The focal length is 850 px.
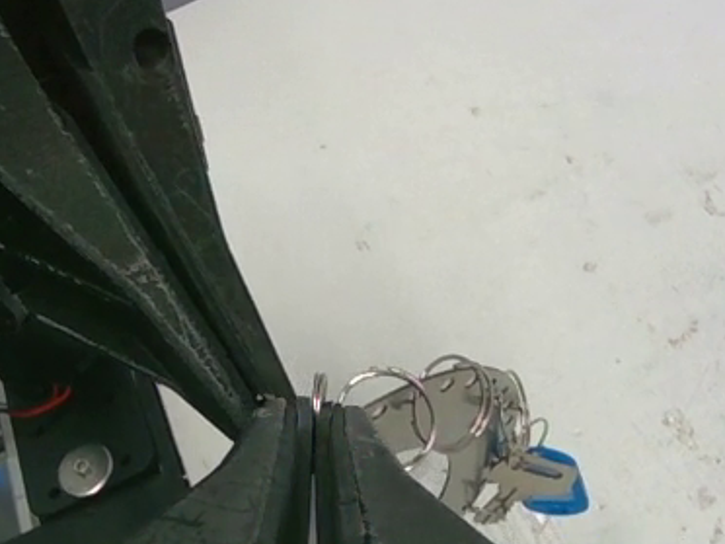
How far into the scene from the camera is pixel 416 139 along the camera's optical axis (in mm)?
538

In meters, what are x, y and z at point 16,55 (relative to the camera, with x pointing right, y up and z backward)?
(-0.061, 0.038, -0.149)

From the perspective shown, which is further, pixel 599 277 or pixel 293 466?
pixel 599 277

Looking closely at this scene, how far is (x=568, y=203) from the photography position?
487mm

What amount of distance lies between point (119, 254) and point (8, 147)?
0.089 feet

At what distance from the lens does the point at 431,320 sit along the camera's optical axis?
45.8 centimetres

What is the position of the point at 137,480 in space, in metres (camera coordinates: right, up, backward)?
(-0.116, -0.108, -0.427)

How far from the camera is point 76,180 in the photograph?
0.156 meters

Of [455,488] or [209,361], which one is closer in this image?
[209,361]

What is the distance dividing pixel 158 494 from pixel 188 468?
0.020 m

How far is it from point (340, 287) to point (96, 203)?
0.327 meters

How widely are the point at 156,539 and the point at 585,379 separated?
0.364 m

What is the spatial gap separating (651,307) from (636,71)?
0.176m

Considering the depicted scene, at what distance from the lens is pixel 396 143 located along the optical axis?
0.538 metres

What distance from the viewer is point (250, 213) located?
52.5 centimetres

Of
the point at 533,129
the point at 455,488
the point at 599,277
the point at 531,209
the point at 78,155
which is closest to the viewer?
the point at 78,155

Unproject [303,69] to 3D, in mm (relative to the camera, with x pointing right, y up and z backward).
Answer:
(-42, 140, -595)

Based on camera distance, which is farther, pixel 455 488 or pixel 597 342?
pixel 597 342

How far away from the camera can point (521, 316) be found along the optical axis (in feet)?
1.474

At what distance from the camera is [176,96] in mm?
164

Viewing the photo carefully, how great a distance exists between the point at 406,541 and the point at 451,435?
12.6 centimetres

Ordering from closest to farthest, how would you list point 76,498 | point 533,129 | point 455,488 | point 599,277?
point 455,488 → point 76,498 → point 599,277 → point 533,129

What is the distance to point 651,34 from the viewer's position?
1.823 feet
